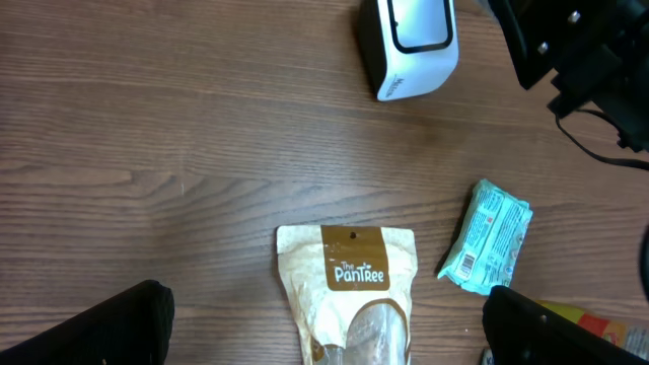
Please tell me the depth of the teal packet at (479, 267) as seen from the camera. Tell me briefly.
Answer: The teal packet at (479, 267) appears at a camera distance of 358 millimeters.
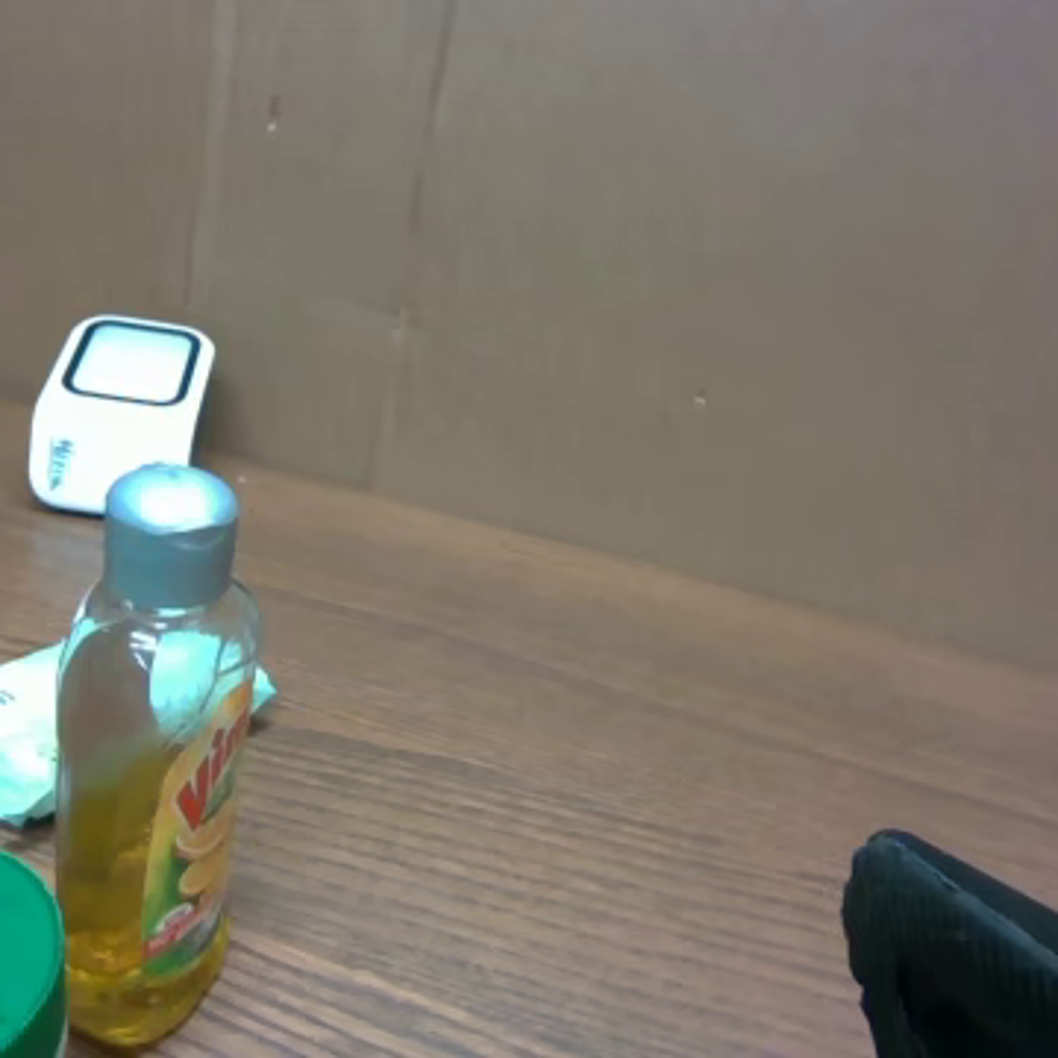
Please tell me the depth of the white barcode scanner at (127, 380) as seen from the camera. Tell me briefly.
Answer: The white barcode scanner at (127, 380) appears at a camera distance of 564 millimeters.
